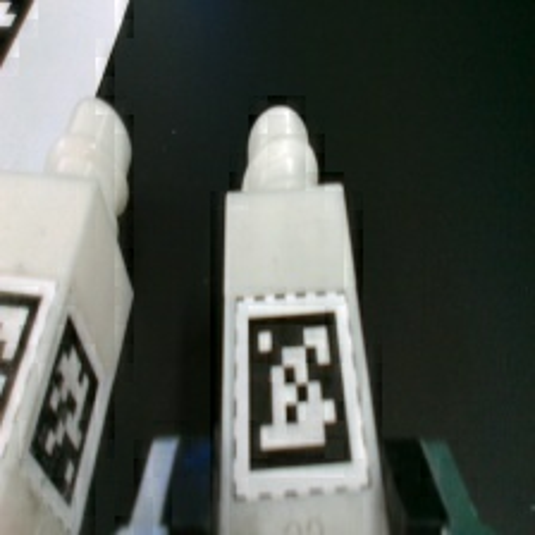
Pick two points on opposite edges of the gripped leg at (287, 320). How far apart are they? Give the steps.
Actual size ≈ 2.9 cm
Edges: (223, 320), (359, 320)
Size in the image = 359 − 223 = 136 px
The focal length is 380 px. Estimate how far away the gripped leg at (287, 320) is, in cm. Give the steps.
Depth = focal length × actual size ÷ size in the image = 380 × 2.9 ÷ 136 = 8.1 cm
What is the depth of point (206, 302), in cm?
12.4
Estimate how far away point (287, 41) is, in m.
0.18
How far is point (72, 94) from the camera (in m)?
0.17
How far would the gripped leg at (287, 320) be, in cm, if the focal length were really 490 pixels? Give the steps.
Depth = focal length × actual size ÷ size in the image = 490 × 2.9 ÷ 136 = 10.4 cm
